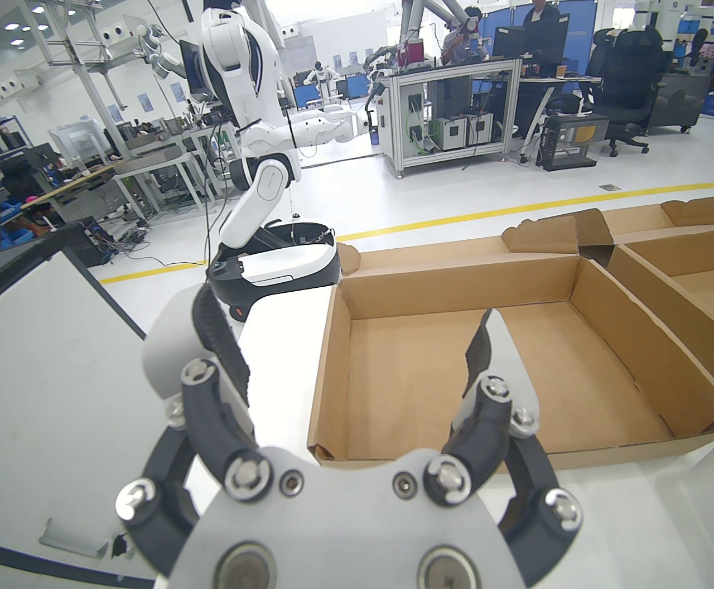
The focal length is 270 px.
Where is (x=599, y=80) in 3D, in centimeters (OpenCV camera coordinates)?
(234.3, -202.9, 219.6)

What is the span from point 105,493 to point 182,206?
12.774ft

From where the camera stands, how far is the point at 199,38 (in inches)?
31.48

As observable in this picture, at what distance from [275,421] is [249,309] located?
1193 millimetres

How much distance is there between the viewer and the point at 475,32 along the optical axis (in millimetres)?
2416

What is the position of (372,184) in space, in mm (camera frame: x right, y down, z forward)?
(268, -1224, 2855)

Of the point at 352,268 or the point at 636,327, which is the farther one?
the point at 352,268

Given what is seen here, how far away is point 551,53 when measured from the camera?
6.992 ft

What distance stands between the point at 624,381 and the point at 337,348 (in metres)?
0.300

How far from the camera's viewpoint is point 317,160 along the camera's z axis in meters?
3.898

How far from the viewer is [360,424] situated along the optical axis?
0.273m

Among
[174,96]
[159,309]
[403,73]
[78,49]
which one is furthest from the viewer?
[174,96]

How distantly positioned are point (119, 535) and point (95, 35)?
15.462ft

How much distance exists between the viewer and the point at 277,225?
64.57 inches

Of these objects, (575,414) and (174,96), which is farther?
(174,96)

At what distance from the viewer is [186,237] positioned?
2.716 m

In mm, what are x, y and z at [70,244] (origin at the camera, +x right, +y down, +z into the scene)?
(-2760, -536, 2464)

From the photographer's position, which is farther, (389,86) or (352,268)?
(389,86)

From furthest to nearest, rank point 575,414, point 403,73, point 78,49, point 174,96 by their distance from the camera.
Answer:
point 174,96 > point 78,49 > point 403,73 > point 575,414

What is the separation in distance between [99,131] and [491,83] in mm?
4654

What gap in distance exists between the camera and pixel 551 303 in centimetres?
34.7

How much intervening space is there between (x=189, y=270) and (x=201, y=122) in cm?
216.1

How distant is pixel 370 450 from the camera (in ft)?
0.824
